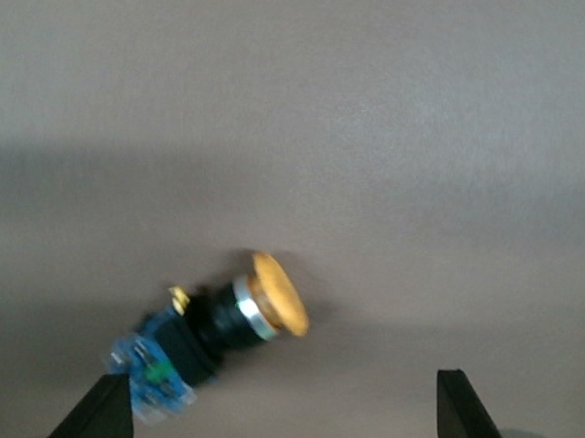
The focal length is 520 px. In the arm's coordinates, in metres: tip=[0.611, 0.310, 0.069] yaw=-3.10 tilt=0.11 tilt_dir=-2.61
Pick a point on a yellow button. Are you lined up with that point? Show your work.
Yellow button: pixel (215, 331)
Spot straight below the gripper: (279, 334)
Error right in the picture ~ -0.026 m
Error up in the picture ~ 0.001 m
Picture right, in the arm's axes = (cos(yaw), sin(yaw)) = (cos(-3.10), sin(-3.10)) = (-0.999, -0.042)
Picture up, in the arm's axes = (-sin(yaw), cos(yaw)) = (0.042, -0.999)
Move = error right * picture right + error up * picture up = -0.026 * (-0.999, -0.042) + 0.001 * (0.042, -0.999) = (0.026, 0.000) m
Target = tip + move = (0.611, 0.310) + (0.026, 0.000) = (0.637, 0.310) m
Length of the move = sqrt(0.026**2 + 0.000**2) = 0.026 m
Lined up (within 0.02 m)? 0.026 >= 0.02, so no
